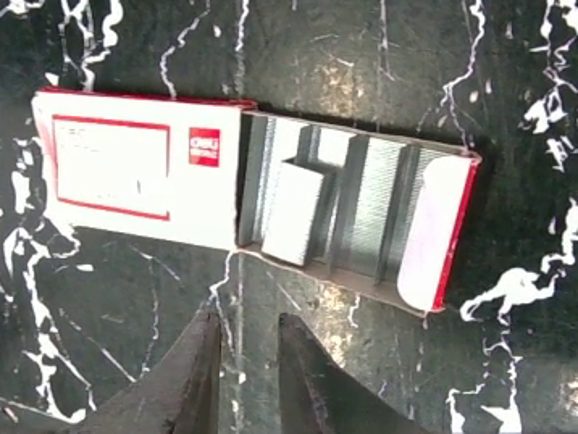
Which has the larger depth value, the point at (315,383) or the small red-and-white box near (255,200)? the small red-and-white box near (255,200)
How far is the black marbled worktop near (575,52) from me, looking through this camera? Write numbers in words. one hundred thirty-nine millimetres
hey which is further back, the point at (357,57) or the point at (175,246) the point at (175,246)
What is the direct line distance between the point at (39,242) and the small red-and-white box near (255,200)? Write numbers in words. ninety-one millimetres
